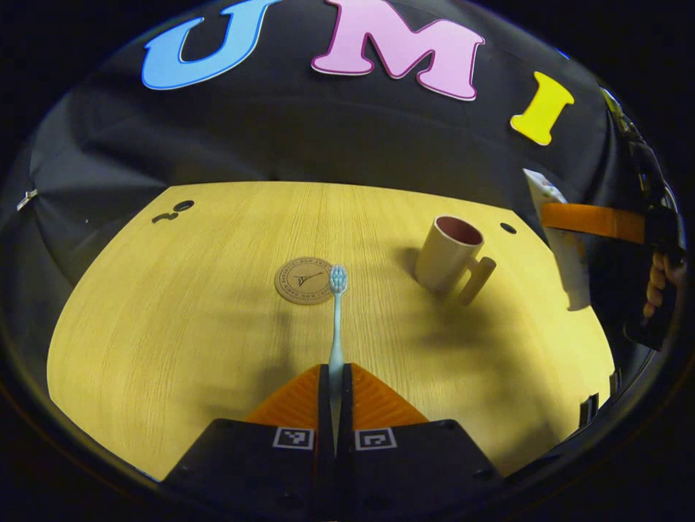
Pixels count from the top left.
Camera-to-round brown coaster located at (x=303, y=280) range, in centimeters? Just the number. 32.0
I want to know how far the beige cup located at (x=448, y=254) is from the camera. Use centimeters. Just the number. 27.8
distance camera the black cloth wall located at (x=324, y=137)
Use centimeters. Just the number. 43.3
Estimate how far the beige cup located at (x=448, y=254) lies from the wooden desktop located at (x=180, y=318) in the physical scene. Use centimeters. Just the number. 36.2
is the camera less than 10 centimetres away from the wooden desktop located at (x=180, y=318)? no
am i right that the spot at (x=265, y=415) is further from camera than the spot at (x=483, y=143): no
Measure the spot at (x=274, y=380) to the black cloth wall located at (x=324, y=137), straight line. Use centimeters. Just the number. 50.1
